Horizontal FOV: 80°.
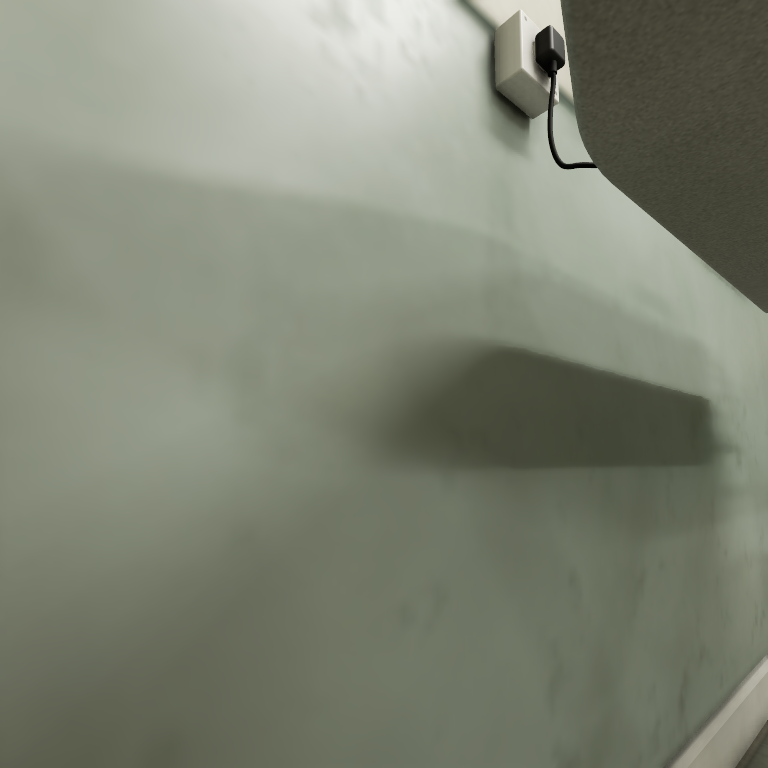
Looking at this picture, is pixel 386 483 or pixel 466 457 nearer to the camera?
pixel 386 483

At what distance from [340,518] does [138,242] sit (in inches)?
9.61

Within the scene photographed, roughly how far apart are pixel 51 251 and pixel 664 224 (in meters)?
0.645

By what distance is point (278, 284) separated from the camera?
0.349 meters

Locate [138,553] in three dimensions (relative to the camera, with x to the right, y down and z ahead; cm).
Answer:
(-14.7, 10.1, 27.1)

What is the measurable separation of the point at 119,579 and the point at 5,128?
0.262m

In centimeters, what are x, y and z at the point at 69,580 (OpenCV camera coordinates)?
(-17.3, 10.8, 24.9)

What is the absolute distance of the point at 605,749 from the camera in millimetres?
579

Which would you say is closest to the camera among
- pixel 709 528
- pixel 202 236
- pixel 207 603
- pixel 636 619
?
pixel 207 603

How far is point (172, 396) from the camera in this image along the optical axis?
292mm

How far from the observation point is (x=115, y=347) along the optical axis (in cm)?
27.4

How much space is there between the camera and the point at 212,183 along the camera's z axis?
0.324 metres

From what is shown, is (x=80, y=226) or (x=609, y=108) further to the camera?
(x=609, y=108)

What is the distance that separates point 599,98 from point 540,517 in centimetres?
42.9

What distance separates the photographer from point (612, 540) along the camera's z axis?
2.125 feet

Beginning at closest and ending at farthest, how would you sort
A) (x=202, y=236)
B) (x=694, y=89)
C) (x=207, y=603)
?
(x=207, y=603)
(x=202, y=236)
(x=694, y=89)

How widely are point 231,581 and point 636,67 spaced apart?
0.476 meters

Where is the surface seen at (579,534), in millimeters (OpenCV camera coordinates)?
(256, 197, 592)

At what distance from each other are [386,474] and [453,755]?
268 mm

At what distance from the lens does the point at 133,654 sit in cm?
26.4

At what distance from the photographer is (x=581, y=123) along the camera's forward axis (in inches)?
15.97

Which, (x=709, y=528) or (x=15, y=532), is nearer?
(x=15, y=532)

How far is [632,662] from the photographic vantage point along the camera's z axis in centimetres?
64.8
